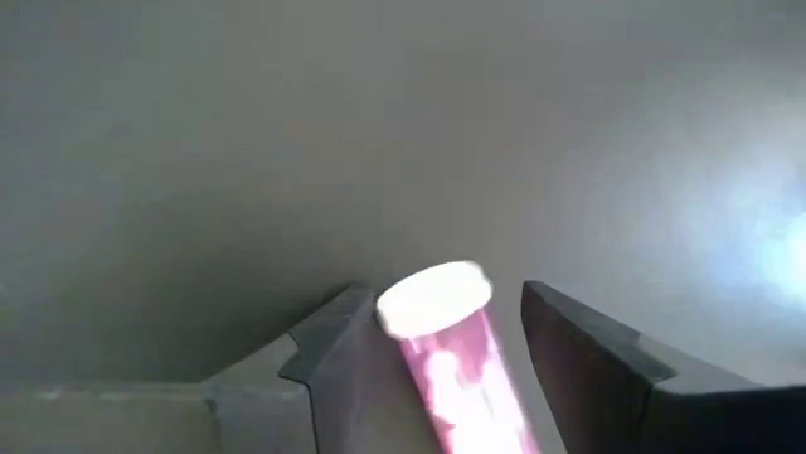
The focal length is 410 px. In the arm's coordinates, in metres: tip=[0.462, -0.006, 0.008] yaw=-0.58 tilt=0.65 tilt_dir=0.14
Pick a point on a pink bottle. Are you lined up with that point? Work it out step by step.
Pink bottle: pixel (432, 304)
Where the gripper would land if lowered vertically: (443, 302)
Offset right in the picture ≈ -0.006 m
Offset up in the picture ≈ 0.000 m
Picture right, in the arm's axes = (cos(yaw), sin(yaw)) = (cos(-0.58), sin(-0.58)) = (0.836, -0.548)
Picture up, in the arm's axes = (-sin(yaw), cos(yaw)) = (0.548, 0.836)
Move = offset right · picture right + offset up · picture up = -0.006 · (0.836, -0.548) + 0.000 · (0.548, 0.836) = (-0.005, 0.003) m
Goal = tip + move = (0.462, -0.006) + (-0.005, 0.003) = (0.457, -0.003) m
Distance to move = √((-0.005)² + 0.003²) = 0.006 m
Lined up (within 0.02 m)? 0.006 < 0.02, so yes
